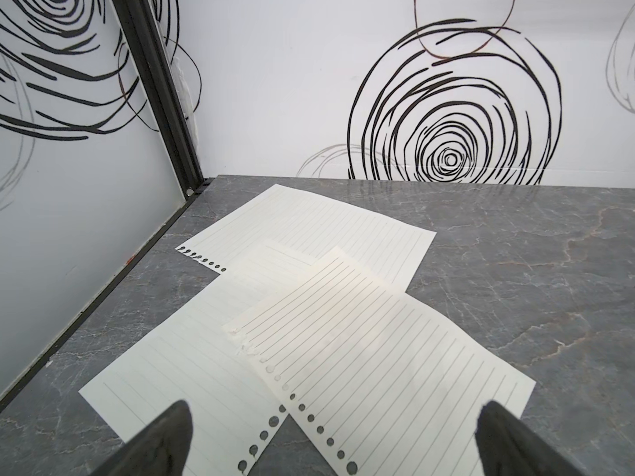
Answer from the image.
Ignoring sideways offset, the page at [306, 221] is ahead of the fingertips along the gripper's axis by 28.6 cm.
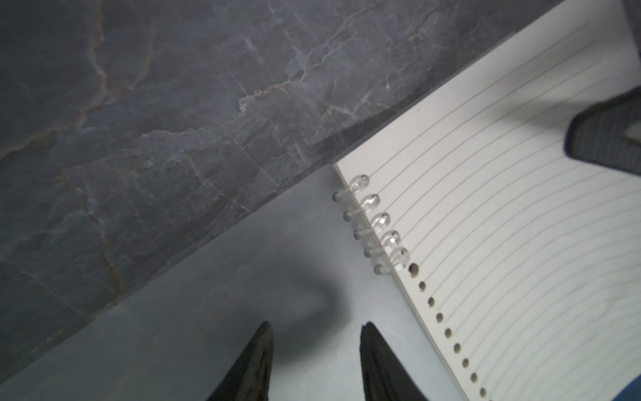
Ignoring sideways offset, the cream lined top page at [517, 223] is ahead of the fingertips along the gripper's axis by 3.5 cm.
